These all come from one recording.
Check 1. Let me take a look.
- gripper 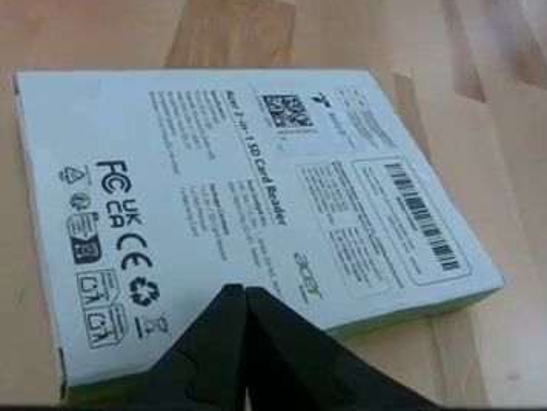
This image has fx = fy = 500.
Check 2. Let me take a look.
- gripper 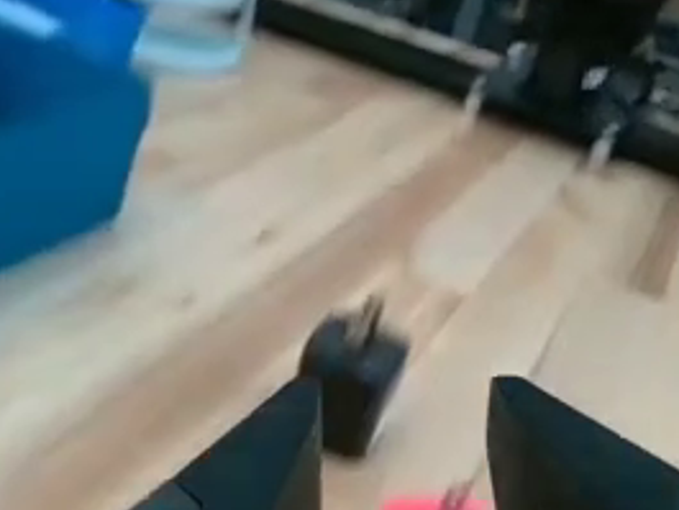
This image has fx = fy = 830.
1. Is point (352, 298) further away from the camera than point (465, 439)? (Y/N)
Y
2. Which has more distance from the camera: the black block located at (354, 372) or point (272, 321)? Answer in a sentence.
As for point (272, 321) and the black block located at (354, 372), the farther away is point (272, 321).
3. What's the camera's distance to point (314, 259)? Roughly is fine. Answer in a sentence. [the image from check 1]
The camera sees point (314, 259) at a depth of 13 centimeters.
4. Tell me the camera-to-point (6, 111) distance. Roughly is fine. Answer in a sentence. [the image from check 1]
Looking through the camera, point (6, 111) is about 14 centimeters away.
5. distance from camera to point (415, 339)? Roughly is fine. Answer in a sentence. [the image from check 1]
The depth of point (415, 339) is 15 centimeters.
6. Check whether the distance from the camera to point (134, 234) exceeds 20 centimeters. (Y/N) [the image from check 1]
N
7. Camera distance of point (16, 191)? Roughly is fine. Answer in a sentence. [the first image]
The estimated depth of point (16, 191) from the camera is 12 centimeters.
